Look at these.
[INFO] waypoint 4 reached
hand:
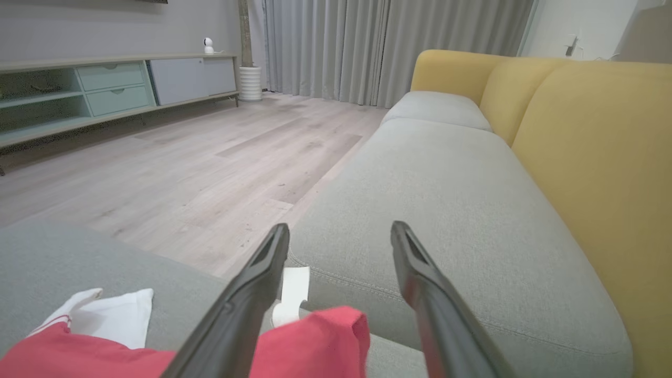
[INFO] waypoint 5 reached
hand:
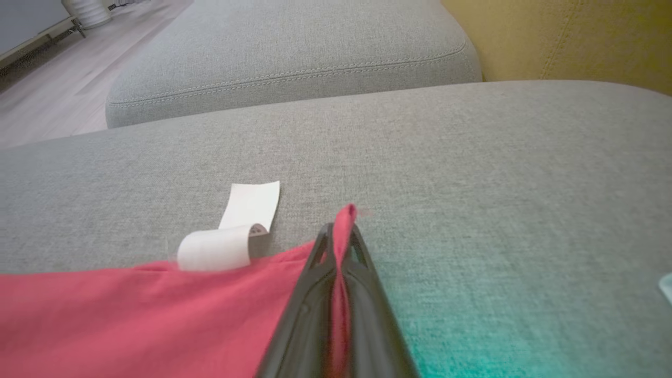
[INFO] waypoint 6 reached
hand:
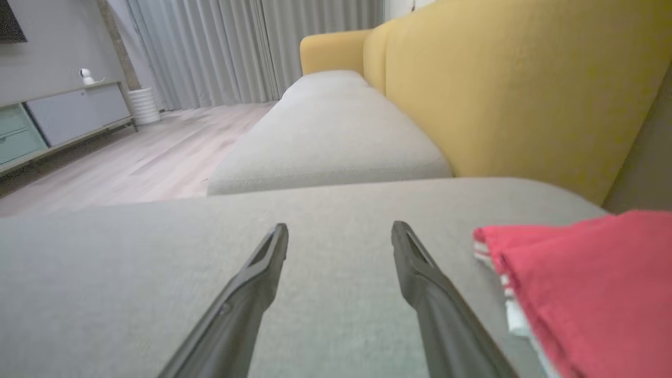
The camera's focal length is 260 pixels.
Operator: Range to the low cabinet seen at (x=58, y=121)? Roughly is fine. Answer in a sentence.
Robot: The camera is 1.8 m from the low cabinet seen at (x=58, y=121).
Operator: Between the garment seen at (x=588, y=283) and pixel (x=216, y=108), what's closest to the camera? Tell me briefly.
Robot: the garment seen at (x=588, y=283)
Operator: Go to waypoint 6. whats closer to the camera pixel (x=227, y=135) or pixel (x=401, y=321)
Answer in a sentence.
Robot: That's pixel (x=401, y=321).
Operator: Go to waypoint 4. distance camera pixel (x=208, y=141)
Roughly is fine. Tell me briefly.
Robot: 1.8 m from the camera.
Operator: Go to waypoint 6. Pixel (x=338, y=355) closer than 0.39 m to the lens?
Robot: yep
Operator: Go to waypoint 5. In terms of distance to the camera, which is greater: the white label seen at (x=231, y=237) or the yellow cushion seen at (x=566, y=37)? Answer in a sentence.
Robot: That would be the yellow cushion.
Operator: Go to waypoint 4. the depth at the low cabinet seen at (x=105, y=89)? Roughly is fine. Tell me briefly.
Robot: Approximately 1.6 m.
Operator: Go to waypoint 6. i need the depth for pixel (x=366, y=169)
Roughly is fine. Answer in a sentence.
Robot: The camera is 0.5 m from pixel (x=366, y=169).
